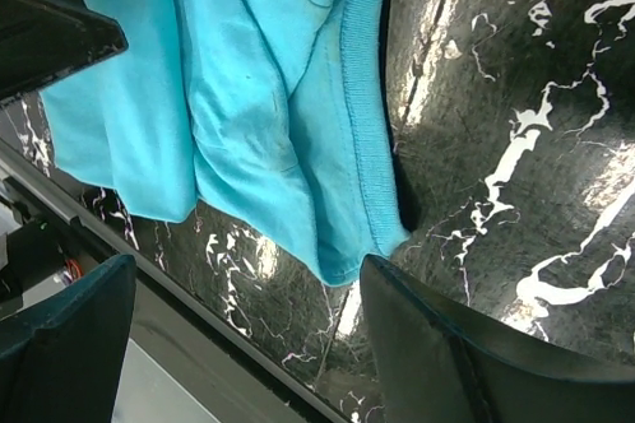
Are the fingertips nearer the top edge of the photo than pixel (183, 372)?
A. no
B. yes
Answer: B
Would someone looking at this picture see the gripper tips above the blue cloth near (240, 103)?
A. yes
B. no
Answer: B
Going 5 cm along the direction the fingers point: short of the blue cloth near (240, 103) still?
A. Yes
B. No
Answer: A
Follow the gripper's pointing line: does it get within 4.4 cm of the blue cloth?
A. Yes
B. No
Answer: A
